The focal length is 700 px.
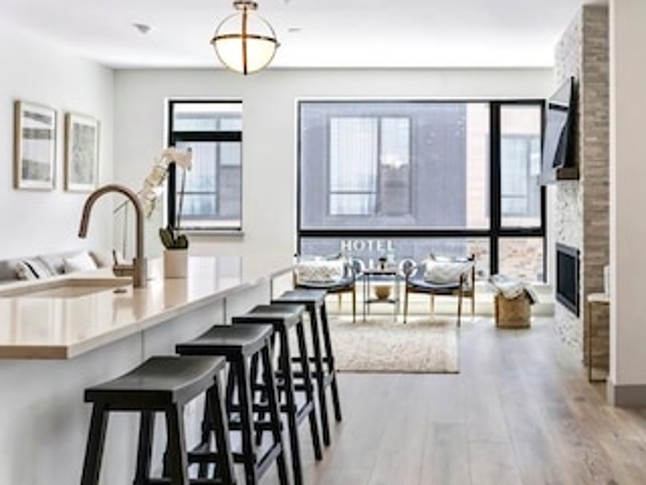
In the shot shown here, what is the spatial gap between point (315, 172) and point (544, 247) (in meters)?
2.82

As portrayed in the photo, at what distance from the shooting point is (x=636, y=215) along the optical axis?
4.06 meters

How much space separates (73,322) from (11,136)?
527 centimetres

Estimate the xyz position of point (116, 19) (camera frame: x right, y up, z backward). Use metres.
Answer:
(-1.69, 1.88, -6.15)

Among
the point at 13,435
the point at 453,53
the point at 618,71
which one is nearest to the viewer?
the point at 13,435

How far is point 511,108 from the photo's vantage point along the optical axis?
7855 mm

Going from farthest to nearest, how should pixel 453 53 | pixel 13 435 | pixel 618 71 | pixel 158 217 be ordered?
pixel 158 217
pixel 453 53
pixel 618 71
pixel 13 435

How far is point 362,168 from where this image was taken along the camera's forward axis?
8354 mm

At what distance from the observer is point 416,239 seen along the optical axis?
8.25 m

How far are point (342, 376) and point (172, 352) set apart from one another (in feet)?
7.71

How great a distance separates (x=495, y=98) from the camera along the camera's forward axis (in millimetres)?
7773

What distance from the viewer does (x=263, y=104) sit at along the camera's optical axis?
8.14 metres

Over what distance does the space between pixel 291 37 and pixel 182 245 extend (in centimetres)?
376

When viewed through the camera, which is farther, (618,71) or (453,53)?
(453,53)

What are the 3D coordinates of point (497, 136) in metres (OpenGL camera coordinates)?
(2.03, 1.23, -7.91)

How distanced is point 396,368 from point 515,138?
3.75 m

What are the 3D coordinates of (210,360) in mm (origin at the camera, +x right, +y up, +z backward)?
(-341, -370, -2349)

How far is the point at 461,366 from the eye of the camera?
5296mm

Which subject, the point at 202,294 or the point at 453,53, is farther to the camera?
the point at 453,53

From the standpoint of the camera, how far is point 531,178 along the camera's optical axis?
789 cm

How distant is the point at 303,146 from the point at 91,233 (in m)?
2.49

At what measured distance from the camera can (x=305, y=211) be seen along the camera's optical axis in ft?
27.6

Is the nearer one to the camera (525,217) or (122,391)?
(122,391)
